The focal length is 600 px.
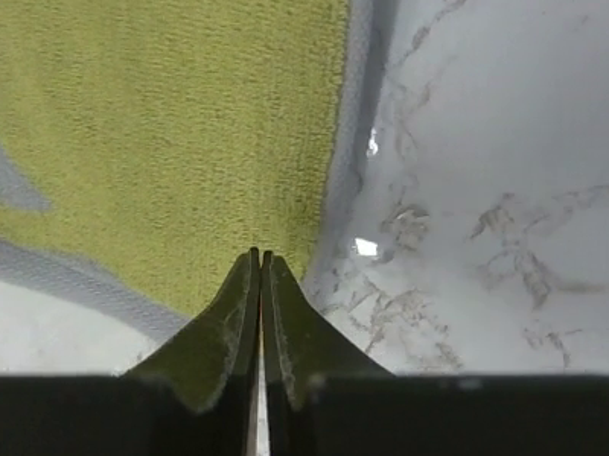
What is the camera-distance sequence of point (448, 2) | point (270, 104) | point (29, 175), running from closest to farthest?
point (448, 2)
point (270, 104)
point (29, 175)

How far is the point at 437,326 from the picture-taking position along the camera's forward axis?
0.522 ft

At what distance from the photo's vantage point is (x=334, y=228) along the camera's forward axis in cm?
16.0

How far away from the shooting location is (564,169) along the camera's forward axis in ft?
0.426

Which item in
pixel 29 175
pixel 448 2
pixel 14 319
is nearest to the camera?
pixel 448 2

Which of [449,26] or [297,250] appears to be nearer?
[449,26]

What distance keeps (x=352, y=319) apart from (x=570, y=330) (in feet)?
0.182

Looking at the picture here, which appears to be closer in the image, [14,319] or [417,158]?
[417,158]

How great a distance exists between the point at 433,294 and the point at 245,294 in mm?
60

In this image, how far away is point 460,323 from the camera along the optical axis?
0.156 metres

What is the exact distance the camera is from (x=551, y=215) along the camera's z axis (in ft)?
0.442

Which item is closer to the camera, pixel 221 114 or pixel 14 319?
pixel 221 114

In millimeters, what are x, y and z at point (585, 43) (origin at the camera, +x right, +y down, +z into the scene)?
(55, -37, 118)

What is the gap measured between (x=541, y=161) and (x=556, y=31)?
28 millimetres

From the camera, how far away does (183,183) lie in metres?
0.170

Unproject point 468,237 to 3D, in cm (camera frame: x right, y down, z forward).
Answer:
(3.9, 0.2, 14.6)

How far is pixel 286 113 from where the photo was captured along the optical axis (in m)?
0.148

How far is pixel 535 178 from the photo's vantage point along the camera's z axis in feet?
0.437

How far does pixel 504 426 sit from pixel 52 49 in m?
0.176

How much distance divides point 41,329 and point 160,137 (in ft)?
0.403

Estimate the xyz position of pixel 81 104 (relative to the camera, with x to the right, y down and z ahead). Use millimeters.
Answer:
(-68, -38, 175)

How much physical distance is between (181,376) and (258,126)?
88mm

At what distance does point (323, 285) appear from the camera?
17.0 cm
